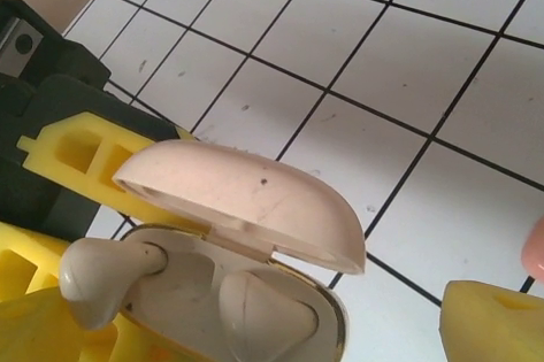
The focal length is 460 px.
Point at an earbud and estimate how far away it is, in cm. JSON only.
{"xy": [98, 269], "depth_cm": 8.5}
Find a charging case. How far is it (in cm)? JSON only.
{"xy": [262, 206], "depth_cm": 8.0}
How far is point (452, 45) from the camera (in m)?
0.365
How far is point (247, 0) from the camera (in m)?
0.494
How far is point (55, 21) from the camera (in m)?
0.660
